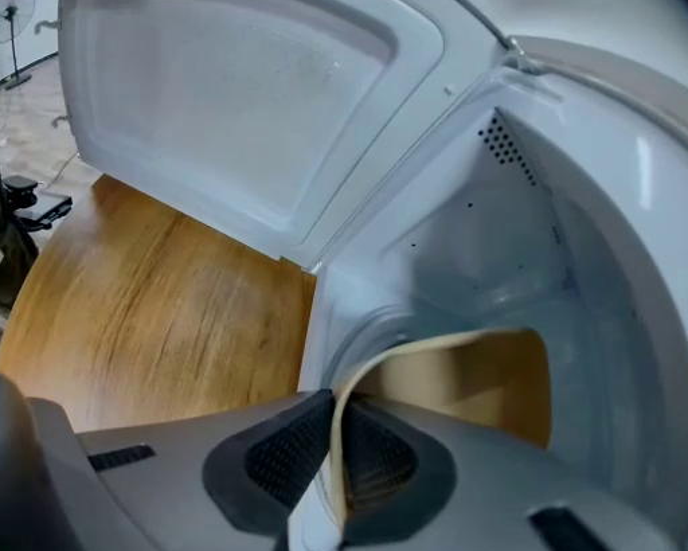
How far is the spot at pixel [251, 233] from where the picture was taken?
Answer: ~192mm.
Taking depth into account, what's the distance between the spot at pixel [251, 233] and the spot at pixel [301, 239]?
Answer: ~54mm.
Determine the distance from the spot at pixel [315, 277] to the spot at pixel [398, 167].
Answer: ~161mm.
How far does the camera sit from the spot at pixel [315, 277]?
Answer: ~244mm.
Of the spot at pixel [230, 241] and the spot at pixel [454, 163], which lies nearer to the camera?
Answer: The spot at pixel [454, 163].
